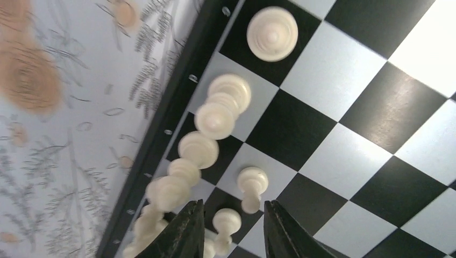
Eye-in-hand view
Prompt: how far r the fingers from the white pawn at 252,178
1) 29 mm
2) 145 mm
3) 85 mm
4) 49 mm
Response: 1

